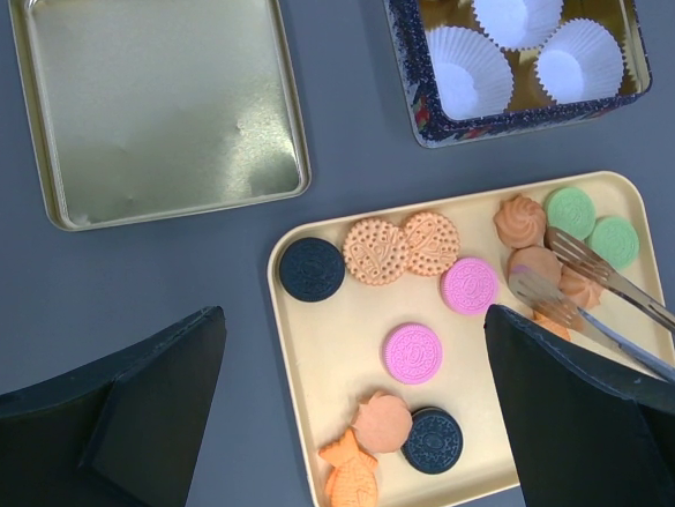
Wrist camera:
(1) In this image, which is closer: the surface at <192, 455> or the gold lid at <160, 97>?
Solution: surface at <192, 455>
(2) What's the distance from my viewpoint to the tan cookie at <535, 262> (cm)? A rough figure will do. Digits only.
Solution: 34
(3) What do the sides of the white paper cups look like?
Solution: They are pleated, with fine ridges running all the way around.
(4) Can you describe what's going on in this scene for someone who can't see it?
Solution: A cream tray of toy-like cookies in several colors sits on a blue-gray surface, with metal tongs resting on its right side. Above it are an empty gold metal lid or pan and a dark speckled tin holding white paper cups. Two dark gripper fingers reach in from the left and right.
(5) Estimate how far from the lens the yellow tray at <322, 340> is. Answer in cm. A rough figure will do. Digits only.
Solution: 33
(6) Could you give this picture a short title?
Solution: Toy Cookies and Tongs on a Tray
